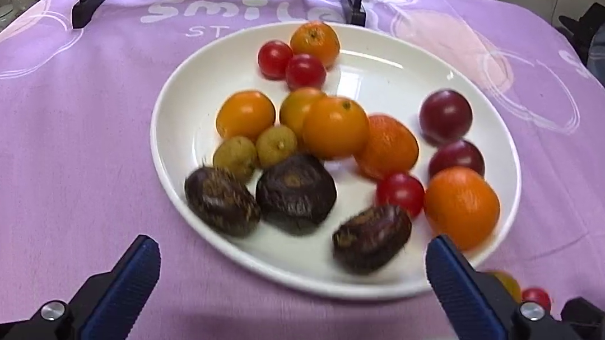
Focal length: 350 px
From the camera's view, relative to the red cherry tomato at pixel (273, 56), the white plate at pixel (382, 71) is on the right.
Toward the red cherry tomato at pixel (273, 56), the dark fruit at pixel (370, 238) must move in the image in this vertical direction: up.
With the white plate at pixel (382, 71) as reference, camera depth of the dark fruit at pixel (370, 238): closer.
